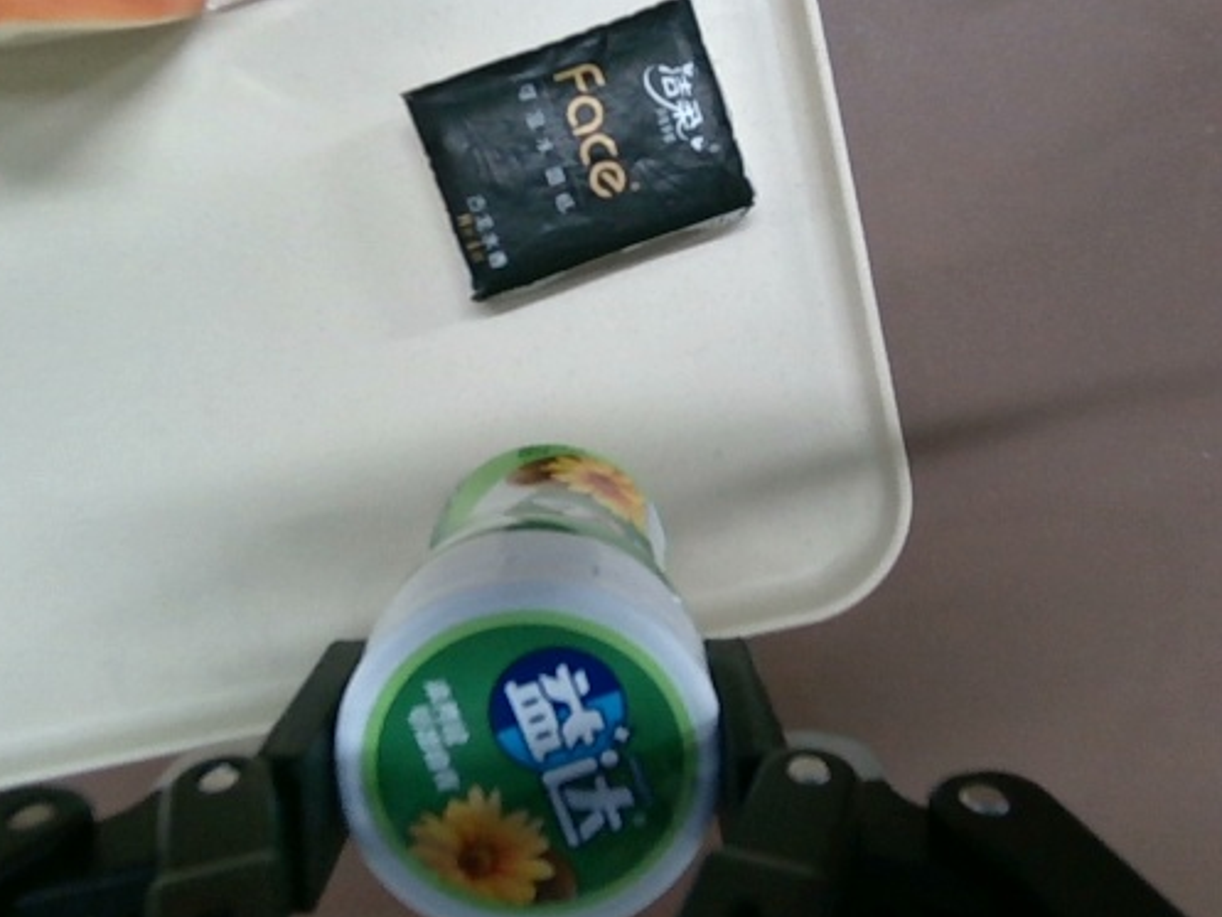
The camera is separated from the gum by 12.7 centimeters.
The image puts the black packet at a depth of 22.6 centimeters.
A gripper closing on the black packet needs an opening of about 7.2 centimeters.
